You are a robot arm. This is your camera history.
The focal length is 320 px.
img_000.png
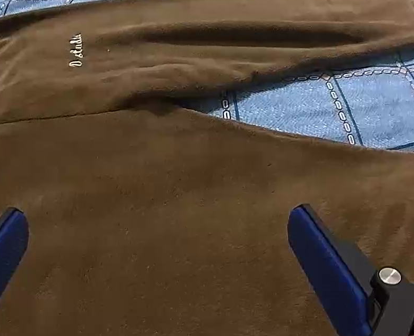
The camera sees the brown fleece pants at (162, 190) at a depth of 27.1 cm.
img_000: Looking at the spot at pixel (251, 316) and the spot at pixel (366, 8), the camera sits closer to the spot at pixel (251, 316).
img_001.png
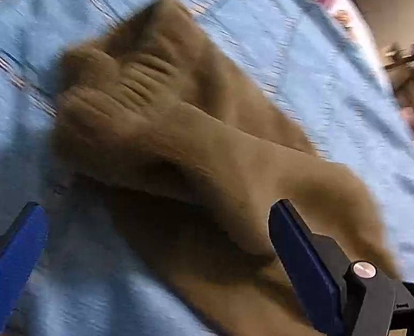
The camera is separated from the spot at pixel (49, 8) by 19.2 cm.
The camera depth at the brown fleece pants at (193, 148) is 16.4 cm.
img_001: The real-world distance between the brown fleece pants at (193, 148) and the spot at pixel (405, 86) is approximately 394.6 cm.
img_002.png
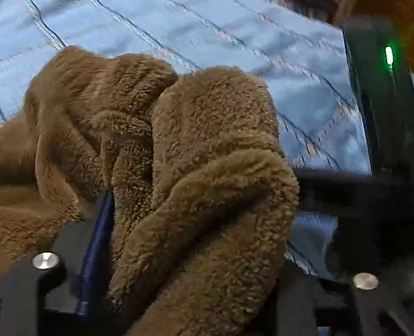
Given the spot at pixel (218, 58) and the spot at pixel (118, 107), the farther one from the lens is the spot at pixel (218, 58).
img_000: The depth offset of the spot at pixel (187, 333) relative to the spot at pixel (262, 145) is -9.1 cm.
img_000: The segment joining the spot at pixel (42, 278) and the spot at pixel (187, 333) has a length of 11.9 cm.
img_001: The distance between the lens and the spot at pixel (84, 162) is 15.9 cm.
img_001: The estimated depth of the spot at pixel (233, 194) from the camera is 17.5 cm.
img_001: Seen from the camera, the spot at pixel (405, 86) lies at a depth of 320.7 cm.
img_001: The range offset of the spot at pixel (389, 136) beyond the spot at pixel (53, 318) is 63.8 cm.
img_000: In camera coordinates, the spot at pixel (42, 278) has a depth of 22.1 cm.
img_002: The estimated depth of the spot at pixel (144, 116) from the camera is 10.9 cm.
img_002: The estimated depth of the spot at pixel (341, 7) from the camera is 138.3 cm.
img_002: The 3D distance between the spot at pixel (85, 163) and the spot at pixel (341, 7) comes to 165.7 cm.
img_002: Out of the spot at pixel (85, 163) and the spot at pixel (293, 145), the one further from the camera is the spot at pixel (293, 145).
